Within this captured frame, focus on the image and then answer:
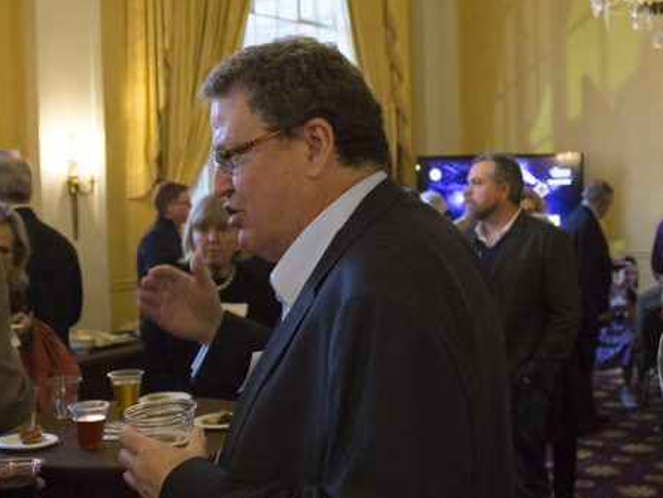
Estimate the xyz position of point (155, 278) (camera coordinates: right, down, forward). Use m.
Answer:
(-0.38, 0.06, 2.04)

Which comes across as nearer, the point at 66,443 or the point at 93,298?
the point at 66,443

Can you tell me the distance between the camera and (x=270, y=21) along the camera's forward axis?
8773 mm

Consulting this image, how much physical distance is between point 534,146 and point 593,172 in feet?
2.30

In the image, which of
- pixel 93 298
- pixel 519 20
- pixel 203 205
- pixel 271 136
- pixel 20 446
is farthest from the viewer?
pixel 519 20

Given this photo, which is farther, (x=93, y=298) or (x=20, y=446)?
(x=93, y=298)

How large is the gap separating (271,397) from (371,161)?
377 mm

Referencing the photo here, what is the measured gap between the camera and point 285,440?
47.3 inches

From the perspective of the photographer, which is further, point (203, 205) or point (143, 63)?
point (143, 63)

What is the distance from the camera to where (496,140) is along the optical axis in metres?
10.1

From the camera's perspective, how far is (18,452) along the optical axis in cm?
237

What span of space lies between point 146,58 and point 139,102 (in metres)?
0.34

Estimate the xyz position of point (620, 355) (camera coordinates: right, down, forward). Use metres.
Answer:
(2.54, 0.93, 8.21)

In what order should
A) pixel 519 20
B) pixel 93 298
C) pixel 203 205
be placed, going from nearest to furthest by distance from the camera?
pixel 203 205 < pixel 93 298 < pixel 519 20

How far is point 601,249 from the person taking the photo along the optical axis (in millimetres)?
6012

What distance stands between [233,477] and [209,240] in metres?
2.41

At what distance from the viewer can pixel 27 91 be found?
6520mm

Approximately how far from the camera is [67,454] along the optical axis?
2335 millimetres

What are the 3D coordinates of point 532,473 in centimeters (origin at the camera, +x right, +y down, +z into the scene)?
(78, 86, 362)

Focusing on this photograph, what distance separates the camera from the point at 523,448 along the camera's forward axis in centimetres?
369

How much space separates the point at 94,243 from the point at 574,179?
16.0 ft

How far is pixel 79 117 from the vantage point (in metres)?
6.69

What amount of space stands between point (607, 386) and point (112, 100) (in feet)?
15.4
